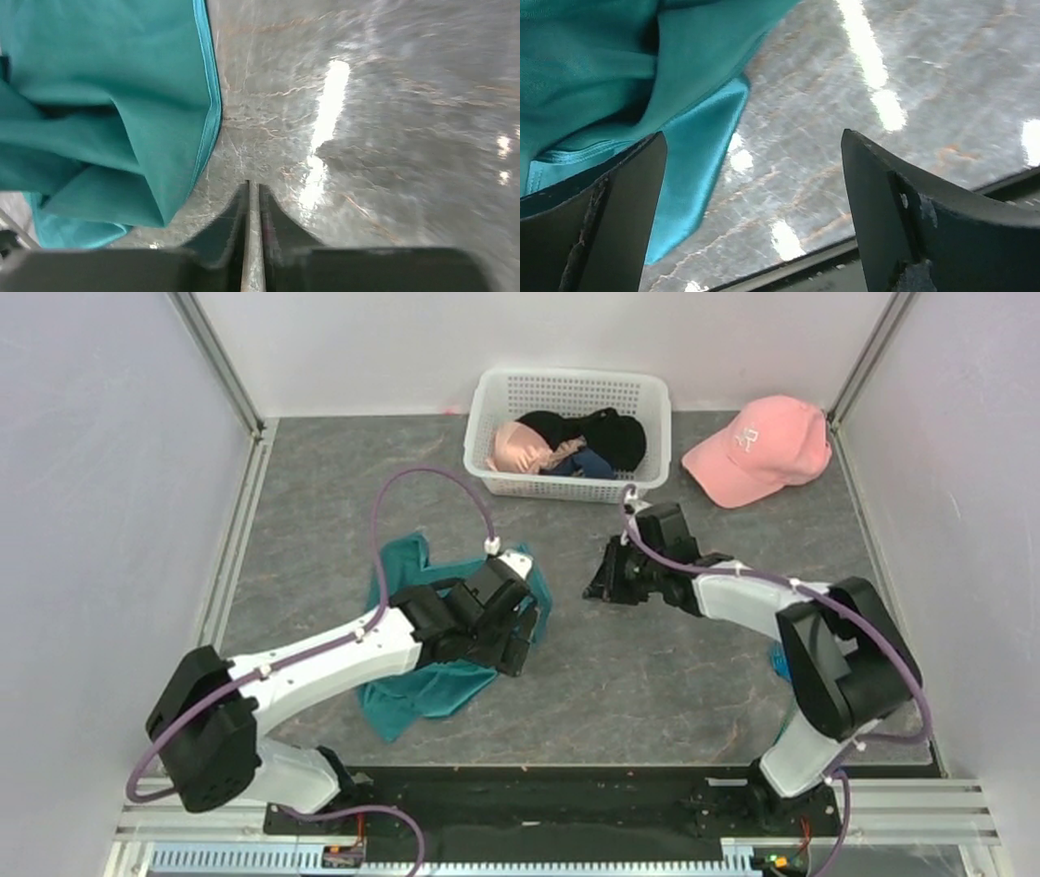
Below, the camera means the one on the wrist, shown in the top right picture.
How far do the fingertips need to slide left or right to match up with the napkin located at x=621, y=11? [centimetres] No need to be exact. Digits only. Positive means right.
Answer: -6
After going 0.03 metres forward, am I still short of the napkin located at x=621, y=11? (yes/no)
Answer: Yes
